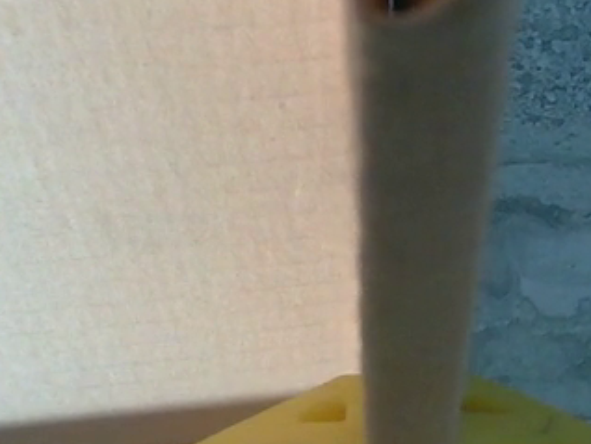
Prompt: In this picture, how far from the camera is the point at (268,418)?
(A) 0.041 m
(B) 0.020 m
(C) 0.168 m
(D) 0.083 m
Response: D

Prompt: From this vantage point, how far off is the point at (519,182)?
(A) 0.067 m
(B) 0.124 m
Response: B

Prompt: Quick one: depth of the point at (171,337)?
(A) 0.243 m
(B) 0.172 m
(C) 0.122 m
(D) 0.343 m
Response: C

